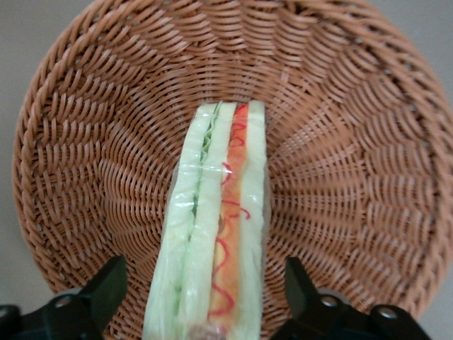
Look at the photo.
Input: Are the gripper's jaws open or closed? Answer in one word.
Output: Open
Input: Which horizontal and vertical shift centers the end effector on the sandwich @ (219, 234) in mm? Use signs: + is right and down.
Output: 7, -28
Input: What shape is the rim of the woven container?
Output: Round
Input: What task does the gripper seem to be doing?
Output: Picking or placing food
